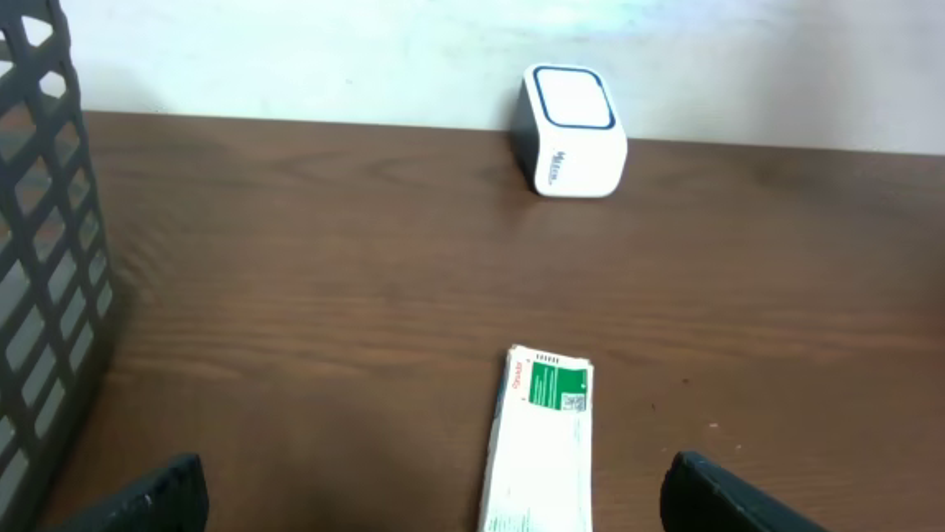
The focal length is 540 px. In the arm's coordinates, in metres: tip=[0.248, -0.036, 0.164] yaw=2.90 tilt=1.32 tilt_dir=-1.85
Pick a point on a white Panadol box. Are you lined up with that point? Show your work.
White Panadol box: pixel (535, 519)
Where the gripper would land if lowered straight down: below the picture
Error right in the picture ~ 0.070 m
Error up in the picture ~ 0.072 m
Picture right, in the arm's axes = (cos(yaw), sin(yaw)) = (cos(2.90), sin(2.90)) = (-0.971, 0.239)
Picture up, in the arm's axes = (-sin(yaw), cos(yaw)) = (-0.239, -0.971)
Move = error right * picture right + error up * picture up = 0.070 * (-0.971, 0.239) + 0.072 * (-0.239, -0.971) = (-0.085, -0.053) m
New position = tip + move = (0.248, -0.036) + (-0.085, -0.053) = (0.163, -0.089) m
Length of the move = sqrt((-0.085)**2 + (-0.053)**2) = 0.100 m
Lined up (within 0.02 m)? 0.100 >= 0.02, so no
